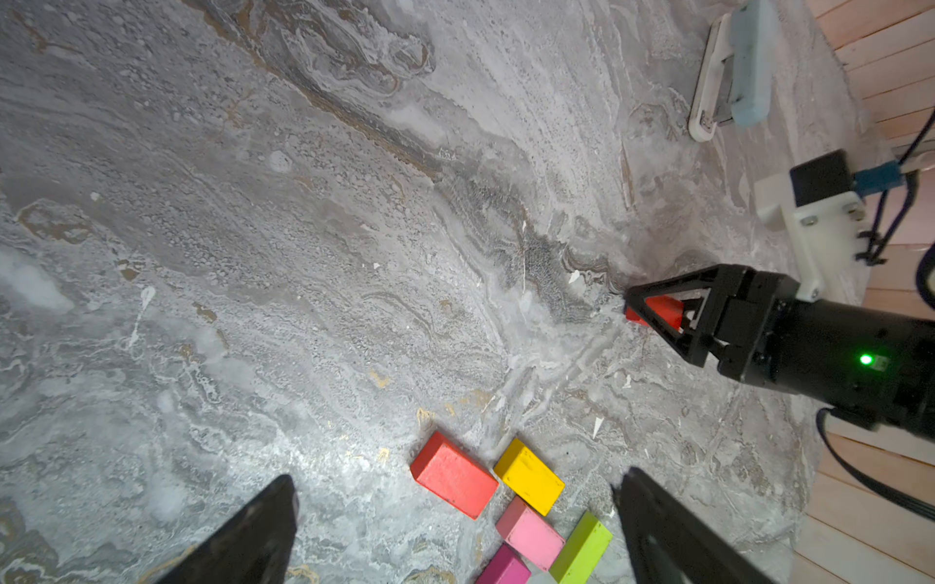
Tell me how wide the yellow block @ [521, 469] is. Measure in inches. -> About 1.1 inches.
